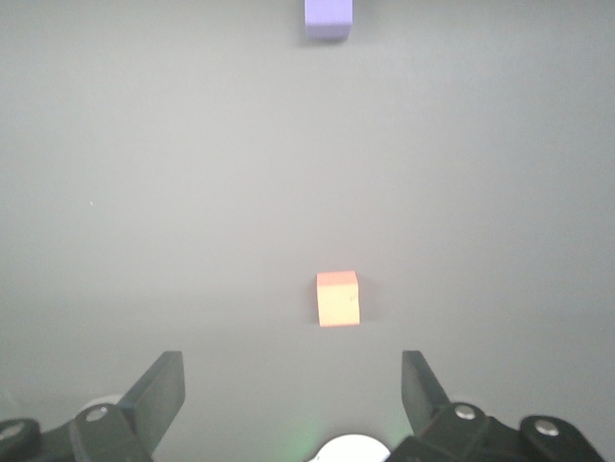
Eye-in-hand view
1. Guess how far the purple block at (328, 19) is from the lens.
roughly 48.9 cm
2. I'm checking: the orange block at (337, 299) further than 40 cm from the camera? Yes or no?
yes
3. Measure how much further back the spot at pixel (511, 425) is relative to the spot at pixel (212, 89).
roughly 8.7 cm
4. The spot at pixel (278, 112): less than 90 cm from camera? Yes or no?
yes
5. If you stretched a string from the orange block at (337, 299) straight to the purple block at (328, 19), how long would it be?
roughly 38.8 cm
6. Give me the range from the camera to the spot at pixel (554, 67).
roughly 54.1 cm
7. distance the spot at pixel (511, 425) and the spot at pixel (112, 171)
roughly 79.9 cm
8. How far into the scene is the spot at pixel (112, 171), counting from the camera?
roughly 58.6 cm
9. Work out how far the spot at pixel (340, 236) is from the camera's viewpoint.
roughly 59.5 cm
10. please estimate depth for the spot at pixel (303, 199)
roughly 58.6 cm
